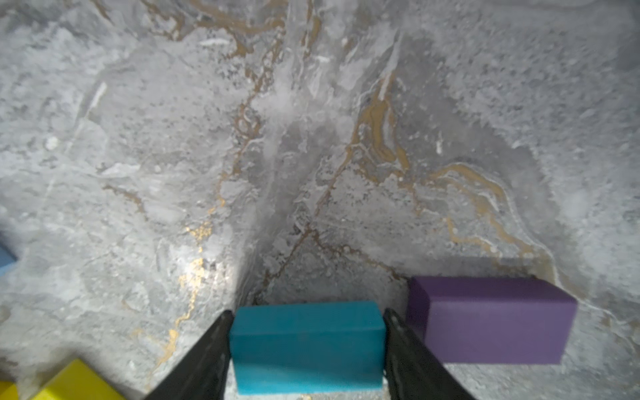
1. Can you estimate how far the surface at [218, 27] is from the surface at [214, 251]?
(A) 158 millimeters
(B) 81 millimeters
(B)
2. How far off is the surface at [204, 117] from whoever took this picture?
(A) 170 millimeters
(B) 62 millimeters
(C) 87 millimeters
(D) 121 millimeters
(C)
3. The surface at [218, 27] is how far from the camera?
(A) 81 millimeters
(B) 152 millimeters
(A)
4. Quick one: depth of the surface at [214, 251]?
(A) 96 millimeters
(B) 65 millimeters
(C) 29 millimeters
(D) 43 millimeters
(A)
